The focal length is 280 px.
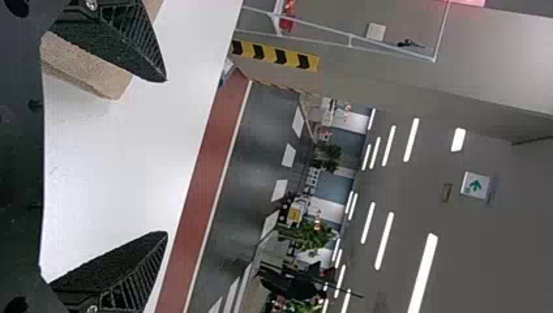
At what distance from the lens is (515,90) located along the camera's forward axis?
6.357 feet

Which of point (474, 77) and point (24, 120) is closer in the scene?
point (24, 120)

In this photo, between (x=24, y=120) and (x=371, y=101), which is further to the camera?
(x=371, y=101)

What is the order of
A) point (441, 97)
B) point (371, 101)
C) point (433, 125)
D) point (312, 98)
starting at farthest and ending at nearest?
point (312, 98), point (433, 125), point (371, 101), point (441, 97)

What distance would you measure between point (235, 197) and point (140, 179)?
3.437 m

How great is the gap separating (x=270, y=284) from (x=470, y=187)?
572.3cm

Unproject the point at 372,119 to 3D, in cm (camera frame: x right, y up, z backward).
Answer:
(416.9, 163.7, -1287.6)

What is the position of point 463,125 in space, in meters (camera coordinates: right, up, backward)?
(1.659, 0.267, -2.549)

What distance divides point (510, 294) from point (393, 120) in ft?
23.686

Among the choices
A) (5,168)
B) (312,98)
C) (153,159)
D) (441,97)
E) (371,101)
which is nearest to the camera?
(5,168)

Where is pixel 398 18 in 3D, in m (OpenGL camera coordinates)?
(0.891, 1.033, -2.129)

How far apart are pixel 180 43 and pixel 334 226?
12.852 metres

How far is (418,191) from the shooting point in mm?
5058

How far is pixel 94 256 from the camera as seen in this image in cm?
40.9

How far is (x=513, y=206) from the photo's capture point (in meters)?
2.451

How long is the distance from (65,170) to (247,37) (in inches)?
86.61

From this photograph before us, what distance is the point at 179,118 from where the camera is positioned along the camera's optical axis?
530 millimetres

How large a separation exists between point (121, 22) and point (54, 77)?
6.23 inches

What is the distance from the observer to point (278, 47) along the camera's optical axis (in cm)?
226.5

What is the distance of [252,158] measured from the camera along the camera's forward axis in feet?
13.502

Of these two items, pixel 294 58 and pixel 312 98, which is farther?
pixel 312 98

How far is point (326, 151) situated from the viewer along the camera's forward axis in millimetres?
13321

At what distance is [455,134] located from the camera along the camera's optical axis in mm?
3980
